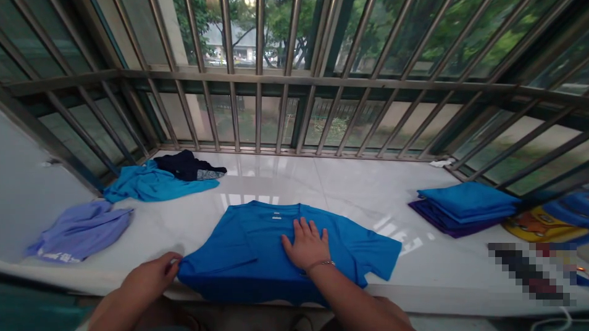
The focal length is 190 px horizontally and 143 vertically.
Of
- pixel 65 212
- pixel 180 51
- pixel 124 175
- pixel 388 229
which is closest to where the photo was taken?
pixel 65 212

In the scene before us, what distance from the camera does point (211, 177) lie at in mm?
732

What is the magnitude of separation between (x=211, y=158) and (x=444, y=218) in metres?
0.98

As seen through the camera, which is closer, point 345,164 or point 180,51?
point 345,164

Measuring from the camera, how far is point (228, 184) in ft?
3.89

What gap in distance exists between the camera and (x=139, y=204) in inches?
22.78

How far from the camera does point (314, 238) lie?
534mm

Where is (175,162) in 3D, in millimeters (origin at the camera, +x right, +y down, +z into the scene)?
(-484, -19, 716)

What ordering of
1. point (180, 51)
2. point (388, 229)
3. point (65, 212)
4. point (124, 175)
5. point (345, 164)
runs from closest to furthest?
point (65, 212) → point (124, 175) → point (345, 164) → point (388, 229) → point (180, 51)

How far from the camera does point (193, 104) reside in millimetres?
2002

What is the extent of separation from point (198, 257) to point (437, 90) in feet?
3.49

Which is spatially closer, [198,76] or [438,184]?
[198,76]

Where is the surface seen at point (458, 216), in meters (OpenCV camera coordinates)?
(0.496, 0.211, 0.660)

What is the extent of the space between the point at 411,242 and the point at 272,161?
1.08 metres

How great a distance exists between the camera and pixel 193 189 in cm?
67.0

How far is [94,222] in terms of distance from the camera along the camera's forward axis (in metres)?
0.43

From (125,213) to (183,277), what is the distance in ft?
1.00

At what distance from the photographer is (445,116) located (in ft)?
3.42

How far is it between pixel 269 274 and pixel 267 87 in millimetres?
797

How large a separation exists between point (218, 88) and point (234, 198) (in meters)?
0.92

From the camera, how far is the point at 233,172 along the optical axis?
108.4 cm

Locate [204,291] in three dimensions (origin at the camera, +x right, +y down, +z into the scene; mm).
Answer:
(-318, 591, 605)
